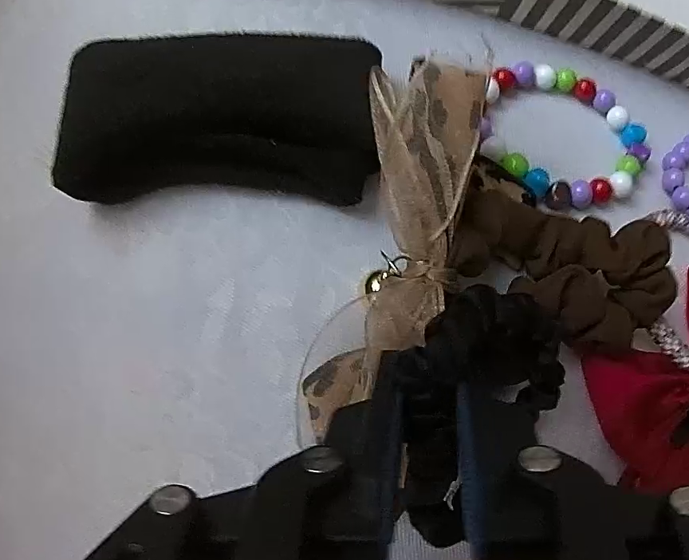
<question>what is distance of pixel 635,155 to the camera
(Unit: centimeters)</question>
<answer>The estimated depth of pixel 635,155 from the camera is 16.0cm.</answer>
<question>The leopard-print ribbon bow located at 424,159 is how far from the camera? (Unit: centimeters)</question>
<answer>Seen from the camera, the leopard-print ribbon bow located at 424,159 lies at a depth of 11.8cm.</answer>
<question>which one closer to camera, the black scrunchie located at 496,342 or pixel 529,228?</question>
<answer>Between the black scrunchie located at 496,342 and pixel 529,228, the one closer to the camera is the black scrunchie located at 496,342.</answer>
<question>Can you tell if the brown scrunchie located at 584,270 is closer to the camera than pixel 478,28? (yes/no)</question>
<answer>Yes</answer>
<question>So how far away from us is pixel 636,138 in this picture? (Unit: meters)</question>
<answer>The camera is separated from pixel 636,138 by 0.161m.</answer>
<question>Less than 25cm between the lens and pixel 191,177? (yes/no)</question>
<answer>Yes</answer>
